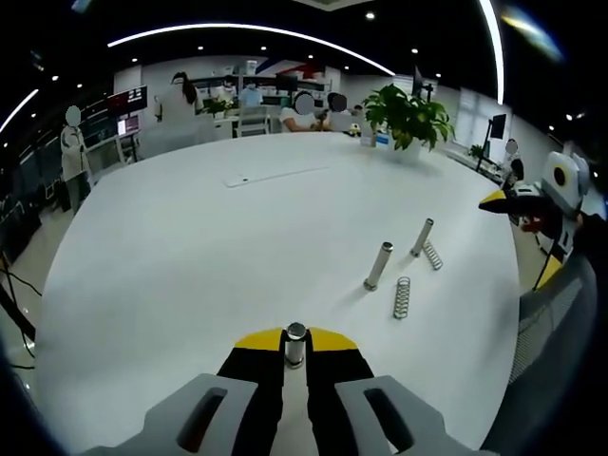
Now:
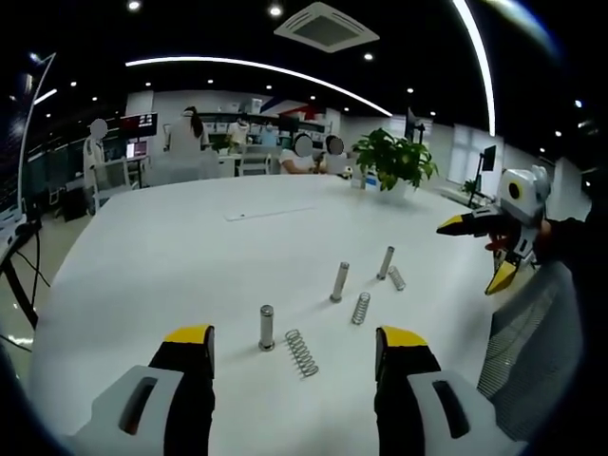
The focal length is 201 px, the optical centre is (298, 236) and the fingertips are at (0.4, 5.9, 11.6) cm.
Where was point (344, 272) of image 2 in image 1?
[386, 255]
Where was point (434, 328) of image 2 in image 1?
[475, 319]
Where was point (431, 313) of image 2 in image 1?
[472, 303]
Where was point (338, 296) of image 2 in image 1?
[375, 283]
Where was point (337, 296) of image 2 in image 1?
[374, 283]
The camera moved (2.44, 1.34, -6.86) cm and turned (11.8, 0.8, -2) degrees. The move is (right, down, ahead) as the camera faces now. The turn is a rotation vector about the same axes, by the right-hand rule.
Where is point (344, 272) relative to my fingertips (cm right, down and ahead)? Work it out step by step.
In image 1: (386, 255)
Lens distortion: too large to triangulate
Depth by eye ≈ 24.1 cm
Right of the camera ≈ 5.6 cm
Down from the camera ≈ 4.5 cm
Offset = (right, down, depth) − fingertips = (5.6, 4.5, 24.1) − (0.4, 5.9, 11.6) = (5.2, -1.4, 12.5) cm
If I closed now, would that point be between the fingertips? no
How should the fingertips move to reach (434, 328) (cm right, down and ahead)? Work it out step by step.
In image 1: (475, 319)
Lens distortion: too large to triangulate
Depth by eye ≈ 21.1 cm
Right of the camera ≈ 19.0 cm
Down from the camera ≈ 12.9 cm
Offset = (right, down, depth) − fingertips = (19.0, 12.9, 21.1) − (0.4, 5.9, 11.6) = (18.6, 7.0, 9.5) cm
If I closed now, would that point be between the fingertips? no
